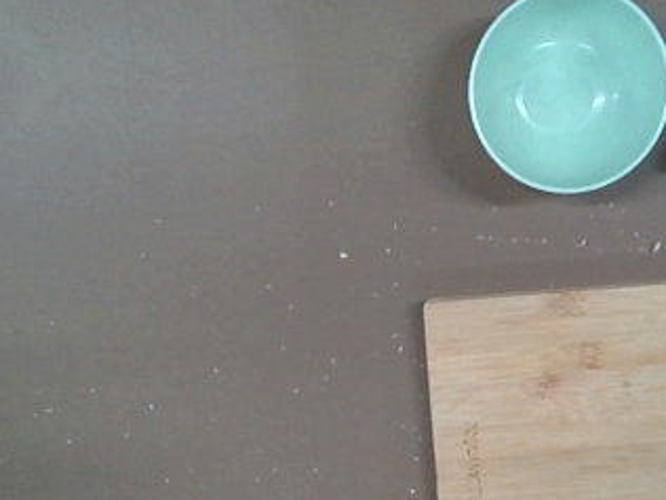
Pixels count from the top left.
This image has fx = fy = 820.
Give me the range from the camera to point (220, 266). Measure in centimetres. 57.0 centimetres
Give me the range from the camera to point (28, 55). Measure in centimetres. 57.2 centimetres
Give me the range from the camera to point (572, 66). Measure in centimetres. 51.5 centimetres
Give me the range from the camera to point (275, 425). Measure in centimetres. 57.7 centimetres
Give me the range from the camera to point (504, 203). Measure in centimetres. 54.2 centimetres
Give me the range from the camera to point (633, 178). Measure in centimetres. 53.0 centimetres
